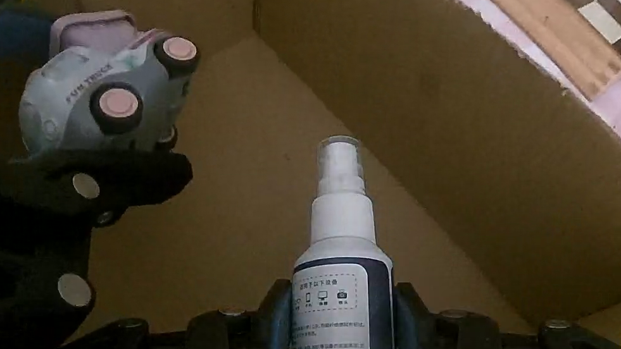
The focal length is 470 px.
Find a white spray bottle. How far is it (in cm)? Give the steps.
Location: (342, 284)
Edges: (293, 281), (392, 279)
Size in pixels = sqrt((392 - 293)^2 + (281 - 279)^2) = 99 px
Real size ≈ 2.7 cm
Depth = focal length * real size / size in pixels = 470 * 2.7 / 99 = 12.8 cm
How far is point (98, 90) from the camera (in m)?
0.109
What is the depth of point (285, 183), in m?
0.230
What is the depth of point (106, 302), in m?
0.190
